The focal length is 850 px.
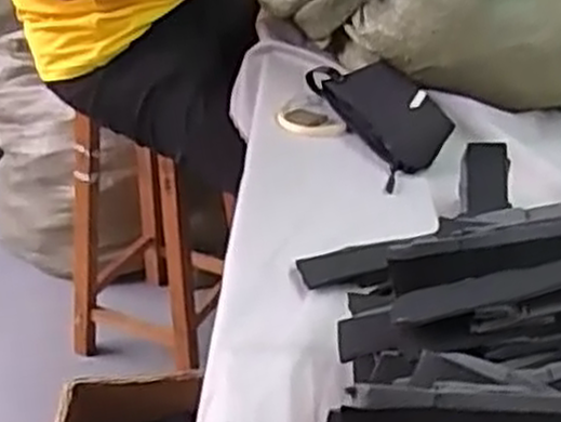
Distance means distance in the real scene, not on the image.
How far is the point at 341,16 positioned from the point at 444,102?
0.17 m

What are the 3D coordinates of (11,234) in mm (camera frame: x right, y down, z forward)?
(-595, 52, 1968)

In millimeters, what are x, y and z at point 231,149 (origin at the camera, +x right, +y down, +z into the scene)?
(-68, -88, 1233)

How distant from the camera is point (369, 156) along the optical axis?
3.090 ft

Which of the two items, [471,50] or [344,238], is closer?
[344,238]

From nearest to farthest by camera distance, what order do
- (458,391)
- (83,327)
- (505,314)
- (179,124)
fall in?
1. (458,391)
2. (505,314)
3. (179,124)
4. (83,327)

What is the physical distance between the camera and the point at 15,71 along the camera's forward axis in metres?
1.96

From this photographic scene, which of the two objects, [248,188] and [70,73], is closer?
[248,188]

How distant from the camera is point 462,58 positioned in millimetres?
952

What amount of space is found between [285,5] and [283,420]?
63.8 cm

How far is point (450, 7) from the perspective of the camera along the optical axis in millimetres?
947

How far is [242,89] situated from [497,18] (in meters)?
0.40

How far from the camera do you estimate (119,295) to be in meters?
1.92

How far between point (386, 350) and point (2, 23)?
1926 mm

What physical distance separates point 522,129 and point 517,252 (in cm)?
44.8

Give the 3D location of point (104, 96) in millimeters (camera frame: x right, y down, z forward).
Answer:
(-255, -167, 1277)

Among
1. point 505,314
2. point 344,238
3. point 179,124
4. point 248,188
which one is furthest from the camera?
point 179,124

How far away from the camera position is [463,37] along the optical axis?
94.0 cm

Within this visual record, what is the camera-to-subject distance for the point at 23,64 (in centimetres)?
195.2

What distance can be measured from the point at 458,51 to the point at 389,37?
9.2 cm

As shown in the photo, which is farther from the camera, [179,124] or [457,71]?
[179,124]

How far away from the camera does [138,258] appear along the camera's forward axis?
1873 millimetres

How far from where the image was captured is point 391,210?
832 millimetres
